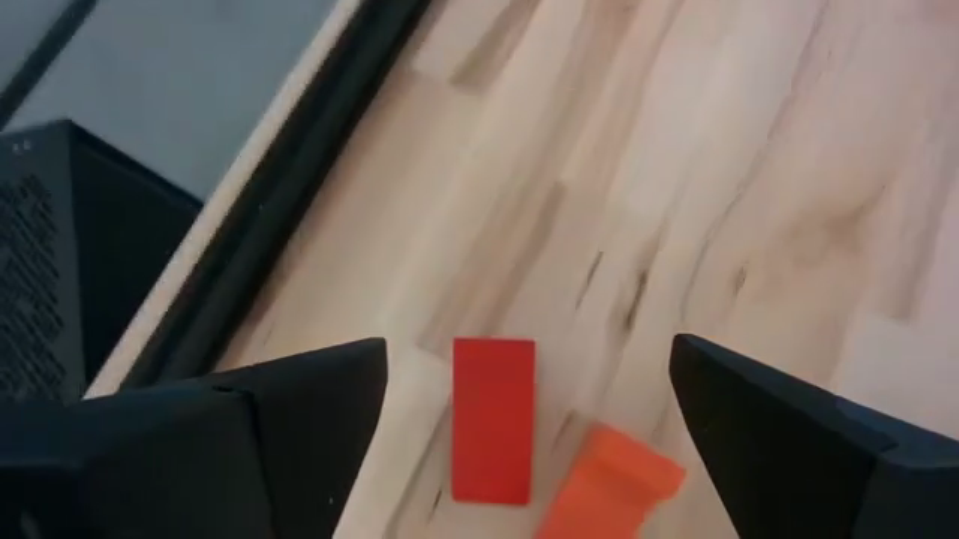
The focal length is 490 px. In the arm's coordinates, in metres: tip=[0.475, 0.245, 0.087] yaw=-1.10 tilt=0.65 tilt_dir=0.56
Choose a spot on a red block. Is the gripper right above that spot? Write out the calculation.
Red block: at (495, 361)
Going straight down, the gripper lands at: (527, 380)
Offset right in the image ~ -0.011 m
Offset up in the image ~ 0.007 m
Image right, in the arm's axes = (cos(yaw), sin(yaw)) = (cos(-1.10), sin(-1.10)) = (0.454, -0.891)
Image up, in the arm's axes = (-sin(yaw), cos(yaw)) = (0.891, 0.454)
Move = offset right * image right + offset up * image up = -0.011 * (0.454, -0.891) + 0.007 * (0.891, 0.454) = (0.001, 0.013) m
Goal = tip + move = (0.475, 0.245) + (0.001, 0.013) = (0.476, 0.258) m
Length of the move = sqrt(0.001**2 + 0.013**2) = 0.013 m
Lined up (within 0.02 m)? 0.013 < 0.02, so yes
